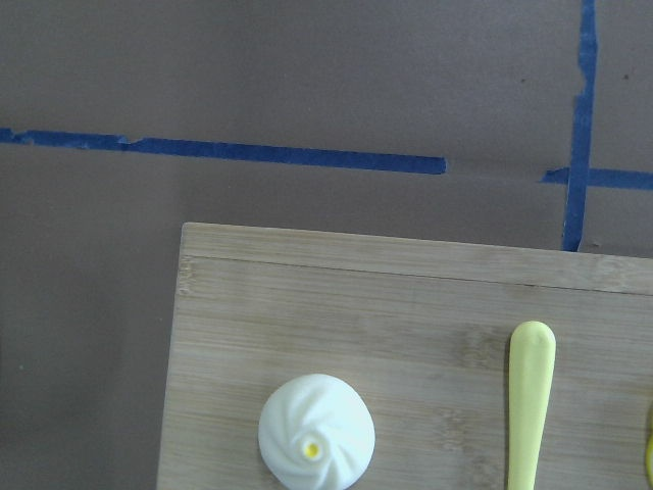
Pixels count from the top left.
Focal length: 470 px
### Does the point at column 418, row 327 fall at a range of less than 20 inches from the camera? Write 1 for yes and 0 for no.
1

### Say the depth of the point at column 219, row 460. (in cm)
26.2 centimetres or so.

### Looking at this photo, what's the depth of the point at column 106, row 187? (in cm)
29.6 centimetres, roughly.

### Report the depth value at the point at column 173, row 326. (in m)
Its depth is about 0.270 metres.

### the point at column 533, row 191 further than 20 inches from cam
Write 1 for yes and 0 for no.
0

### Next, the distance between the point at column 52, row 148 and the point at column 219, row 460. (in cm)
Somewhere around 21.9 centimetres.

